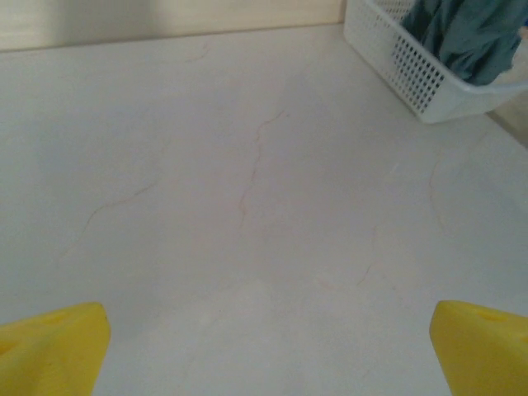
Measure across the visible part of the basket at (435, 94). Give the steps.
Real size ≈ 31.7 cm
Edge pixels: (344, 28), (506, 100)
Size in the image = sqrt((506 - 344)^2 + (100 - 28)^2) = 177 px
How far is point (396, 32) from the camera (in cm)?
51.6
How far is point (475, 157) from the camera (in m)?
0.532
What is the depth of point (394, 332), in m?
0.328
